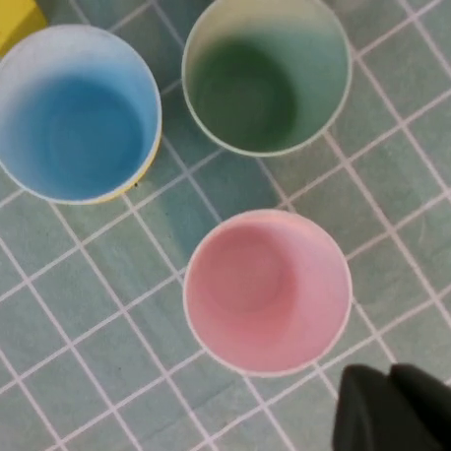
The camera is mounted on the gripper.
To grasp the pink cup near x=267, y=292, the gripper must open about 0.084 m.
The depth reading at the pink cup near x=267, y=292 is 0.344 m.
